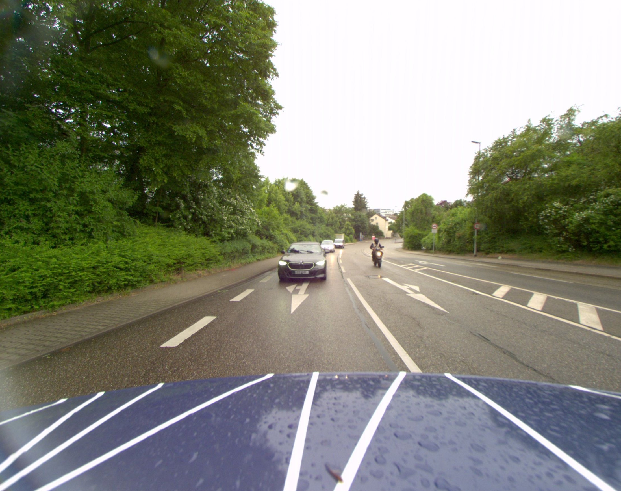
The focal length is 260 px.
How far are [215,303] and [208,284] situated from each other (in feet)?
8.10

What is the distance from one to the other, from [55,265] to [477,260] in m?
23.8

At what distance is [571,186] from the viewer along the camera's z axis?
1517 centimetres

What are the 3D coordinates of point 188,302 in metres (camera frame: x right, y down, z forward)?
(-3.32, 1.53, 7.09)

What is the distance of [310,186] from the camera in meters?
63.2

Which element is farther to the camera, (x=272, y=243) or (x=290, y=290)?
(x=272, y=243)

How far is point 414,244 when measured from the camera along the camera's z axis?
4532 cm

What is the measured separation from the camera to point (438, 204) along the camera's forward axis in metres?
56.3

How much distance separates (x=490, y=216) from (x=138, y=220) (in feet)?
79.0

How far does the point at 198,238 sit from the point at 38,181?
267 inches

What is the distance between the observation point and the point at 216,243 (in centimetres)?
1263

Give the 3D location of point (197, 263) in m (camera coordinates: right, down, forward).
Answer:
(-4.34, 0.68, 10.00)

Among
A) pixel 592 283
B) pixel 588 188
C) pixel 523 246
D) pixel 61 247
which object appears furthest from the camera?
pixel 523 246

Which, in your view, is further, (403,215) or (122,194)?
(403,215)

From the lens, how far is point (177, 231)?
38.1 feet

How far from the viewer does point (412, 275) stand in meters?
11.6

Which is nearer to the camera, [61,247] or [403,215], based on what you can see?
[61,247]

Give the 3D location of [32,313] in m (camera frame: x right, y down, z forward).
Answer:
(-5.52, 1.35, 5.25)

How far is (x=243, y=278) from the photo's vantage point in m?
10.8

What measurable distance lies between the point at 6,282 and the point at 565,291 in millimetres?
13958

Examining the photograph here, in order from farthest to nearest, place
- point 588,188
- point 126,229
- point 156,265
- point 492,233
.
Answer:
point 492,233 > point 588,188 > point 126,229 > point 156,265

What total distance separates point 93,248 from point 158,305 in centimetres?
222

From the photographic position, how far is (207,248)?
11095 mm
